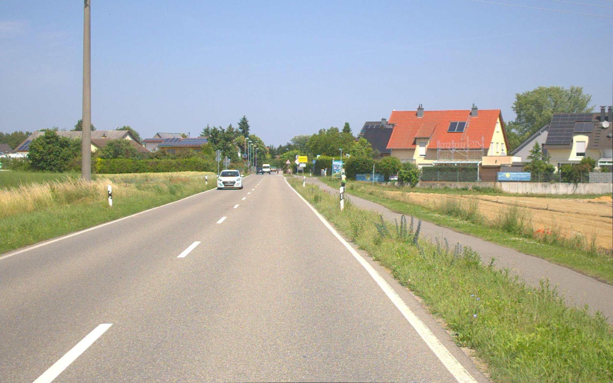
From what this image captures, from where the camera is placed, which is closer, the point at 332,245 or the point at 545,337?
the point at 545,337

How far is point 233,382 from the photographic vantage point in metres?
7.97

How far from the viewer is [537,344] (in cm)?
880

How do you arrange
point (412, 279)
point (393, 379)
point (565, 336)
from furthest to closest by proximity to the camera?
1. point (412, 279)
2. point (565, 336)
3. point (393, 379)

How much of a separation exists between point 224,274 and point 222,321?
4.71m

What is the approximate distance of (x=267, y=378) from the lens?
8.07m

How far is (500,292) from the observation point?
12977mm

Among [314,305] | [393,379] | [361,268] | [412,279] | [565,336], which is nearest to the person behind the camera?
[393,379]

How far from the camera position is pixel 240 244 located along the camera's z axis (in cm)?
2202

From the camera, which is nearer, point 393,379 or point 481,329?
point 393,379

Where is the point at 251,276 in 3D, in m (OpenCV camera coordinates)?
(-0.75, 1.24, 15.41)

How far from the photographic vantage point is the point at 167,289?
44.7 feet

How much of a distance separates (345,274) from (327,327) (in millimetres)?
5364

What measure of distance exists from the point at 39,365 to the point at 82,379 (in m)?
0.59

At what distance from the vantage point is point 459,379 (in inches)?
319

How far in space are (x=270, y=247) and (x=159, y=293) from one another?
8151 millimetres

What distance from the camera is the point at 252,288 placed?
1393cm

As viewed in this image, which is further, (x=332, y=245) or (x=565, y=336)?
(x=332, y=245)

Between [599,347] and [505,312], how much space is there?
7.26 ft

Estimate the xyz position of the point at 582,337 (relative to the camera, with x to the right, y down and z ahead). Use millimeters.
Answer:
(2548, 1362, 10029)

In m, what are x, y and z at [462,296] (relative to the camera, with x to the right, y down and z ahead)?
(1.83, 1.25, 12.67)

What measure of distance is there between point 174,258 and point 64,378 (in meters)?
10.1

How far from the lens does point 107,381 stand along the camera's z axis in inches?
308
